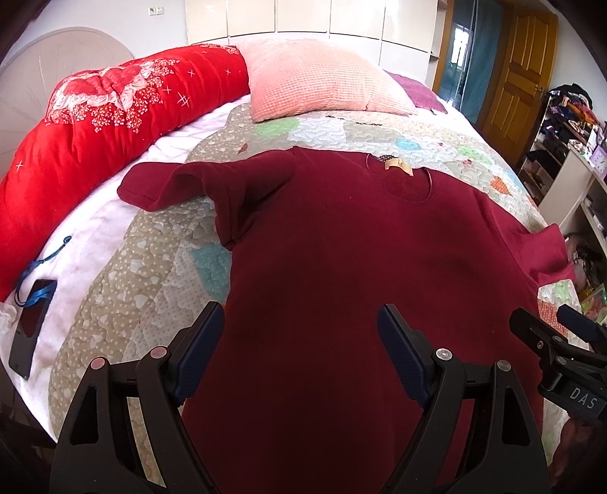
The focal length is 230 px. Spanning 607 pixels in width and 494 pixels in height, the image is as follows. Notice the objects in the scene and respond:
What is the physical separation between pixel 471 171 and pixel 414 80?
62.6 cm

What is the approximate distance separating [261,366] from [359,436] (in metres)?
0.09

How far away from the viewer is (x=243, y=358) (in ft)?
0.52

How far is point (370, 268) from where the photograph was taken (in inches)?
8.03

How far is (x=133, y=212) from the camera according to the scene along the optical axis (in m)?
0.27

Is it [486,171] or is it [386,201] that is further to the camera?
[486,171]

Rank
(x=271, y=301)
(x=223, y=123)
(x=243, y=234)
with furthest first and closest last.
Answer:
(x=223, y=123), (x=243, y=234), (x=271, y=301)

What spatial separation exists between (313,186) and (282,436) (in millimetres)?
241

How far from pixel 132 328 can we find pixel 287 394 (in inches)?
5.76

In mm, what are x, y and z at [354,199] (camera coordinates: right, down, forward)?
(59, -54, 247)

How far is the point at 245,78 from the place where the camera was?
49.7 centimetres

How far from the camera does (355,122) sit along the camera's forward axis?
0.42m

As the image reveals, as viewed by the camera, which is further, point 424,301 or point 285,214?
point 285,214

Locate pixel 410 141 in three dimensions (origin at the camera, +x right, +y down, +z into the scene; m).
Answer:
(0.214, -0.208, 0.382)

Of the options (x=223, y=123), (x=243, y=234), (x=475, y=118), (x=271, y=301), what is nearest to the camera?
(x=271, y=301)

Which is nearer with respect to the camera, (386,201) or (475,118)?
(386,201)

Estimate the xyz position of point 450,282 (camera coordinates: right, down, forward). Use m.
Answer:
(0.149, 0.032, 0.196)

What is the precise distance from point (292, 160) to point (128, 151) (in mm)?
309

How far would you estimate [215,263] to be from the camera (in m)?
0.21

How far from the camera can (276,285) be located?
192mm

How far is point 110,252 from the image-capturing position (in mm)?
225

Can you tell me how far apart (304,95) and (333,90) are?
2.67 inches

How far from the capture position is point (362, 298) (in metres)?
0.19
